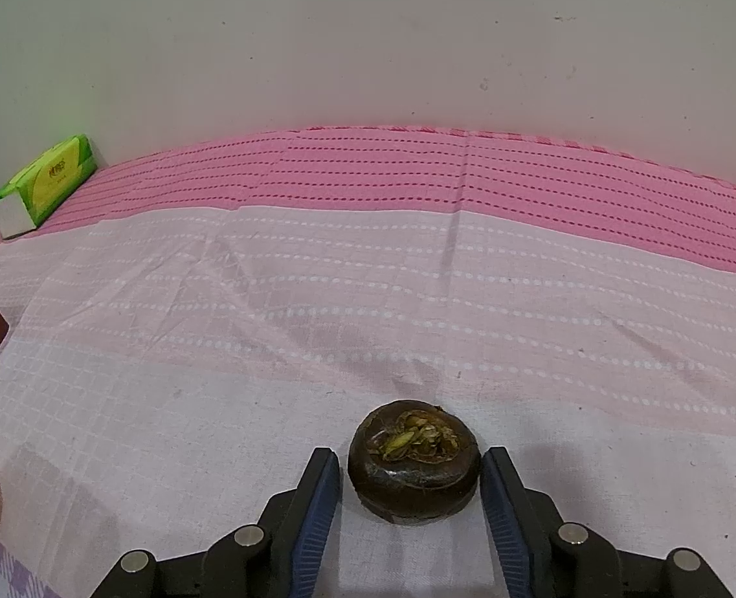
1. Pixel [650, 411] or the plain wall at [411, 48]: which one is nearer the camera? Format: JSON
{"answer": "pixel [650, 411]"}
2. Between pixel [82, 237] and the dark brown fruit at [413, 489], how far is it? In mm, please. Format: JSON
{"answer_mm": 335}
3. What distance separates the dark brown fruit at [413, 489] from the camera? In mm, please. Format: JSON
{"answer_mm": 96}
4. Along the viewing direction, how far away is pixel [454, 29]? In mm, please. Format: JSON
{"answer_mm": 271}
5. Determine whether pixel [667, 386] is positioned farther from the camera than pixel [549, 300]. Format: JSON
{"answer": false}
6. How far does the camera sit from pixel [445, 291]? In mm, please. Format: JSON
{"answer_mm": 175}
